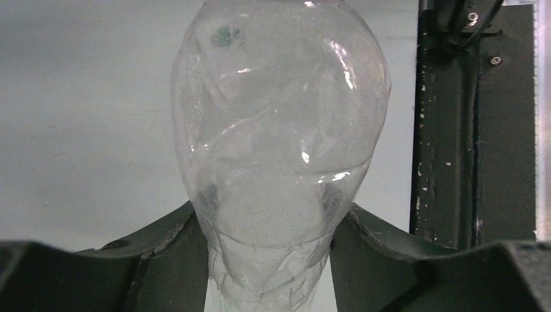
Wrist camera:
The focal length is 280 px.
What distance separates the point at 149,52 from the camera in centimeters?

approximately 37.1cm

For the log: distance between the point at 149,52 and the point at 59,132 in centimeters?

approximately 16.2cm

Find the depth of the point at 149,89. (Unit: centimeters)

approximately 36.5cm

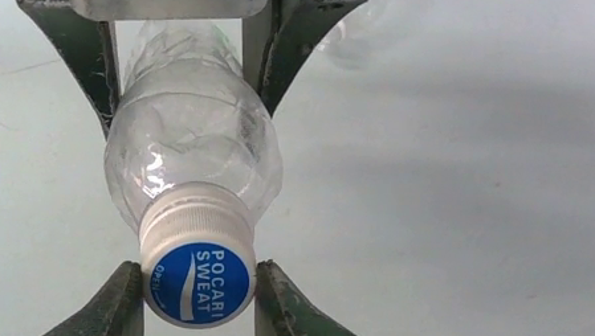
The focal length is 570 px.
What distance separates the point at 366,224 from the camera in centimeters?

approximately 50.2cm

For the log: distance between the point at 516,191 and the point at 484,106 in centimeters?

approximately 8.8cm

Find the depth of the point at 335,212. (Unit: centimeters)

approximately 49.5cm

